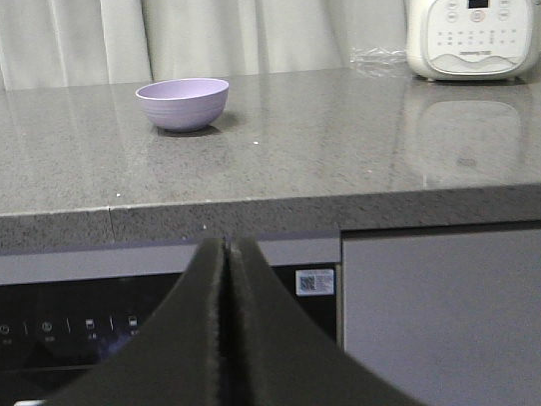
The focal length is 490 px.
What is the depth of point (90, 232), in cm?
48.9
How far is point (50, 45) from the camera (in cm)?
109.3
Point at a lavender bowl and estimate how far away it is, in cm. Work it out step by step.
Pixel: (179, 105)
Opposite edges: (141, 105), (225, 105)
Apparent span = 225 - 141 = 84 px
Real span ≈ 11.5 cm
Distance = focal length × real span / apparent span = 490 × 11.5 / 84 = 67.1 cm
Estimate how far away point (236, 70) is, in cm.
109.3
